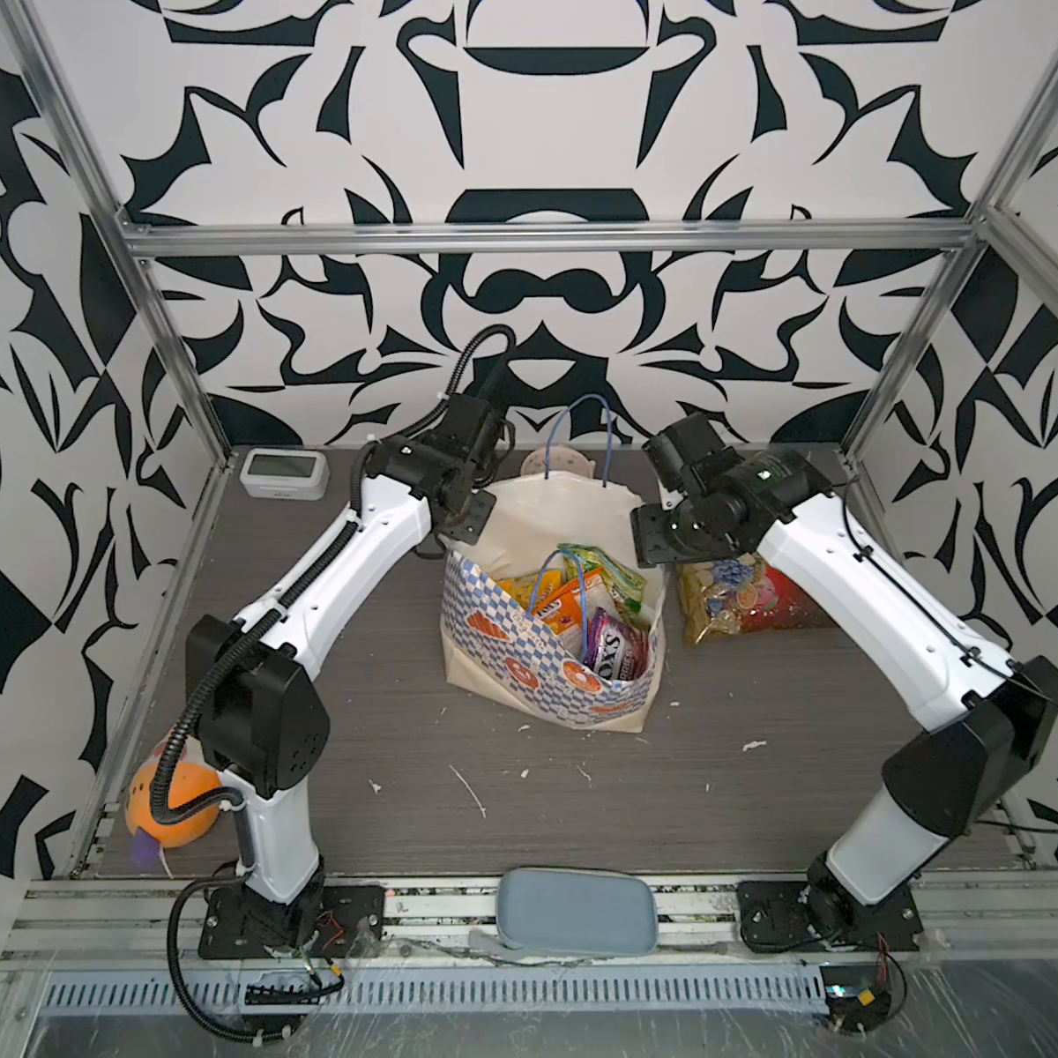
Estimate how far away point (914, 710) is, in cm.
47.8
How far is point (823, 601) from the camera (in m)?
0.521
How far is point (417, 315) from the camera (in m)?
1.075
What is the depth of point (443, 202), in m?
0.931
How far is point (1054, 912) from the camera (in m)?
0.772
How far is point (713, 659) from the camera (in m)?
0.970
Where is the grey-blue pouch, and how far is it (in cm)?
(542, 912), 73.3 cm
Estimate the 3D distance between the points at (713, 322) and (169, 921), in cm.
108.6
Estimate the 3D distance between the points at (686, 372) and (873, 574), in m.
0.731
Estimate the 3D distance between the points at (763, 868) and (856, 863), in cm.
18.9
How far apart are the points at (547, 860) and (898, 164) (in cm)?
101.1
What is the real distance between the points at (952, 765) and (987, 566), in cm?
62.7
